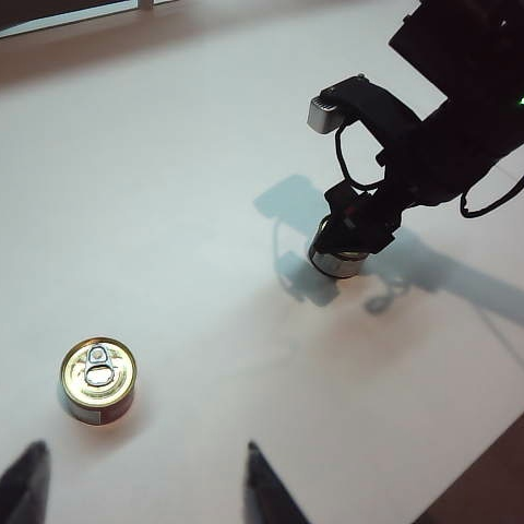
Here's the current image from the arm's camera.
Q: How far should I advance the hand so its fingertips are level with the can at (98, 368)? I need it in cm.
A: Something like 21.1cm.
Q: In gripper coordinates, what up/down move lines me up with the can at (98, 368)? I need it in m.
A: The gripper should go 0.161m down.
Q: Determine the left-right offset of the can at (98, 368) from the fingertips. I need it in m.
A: My estimate is 0.061m to the left.
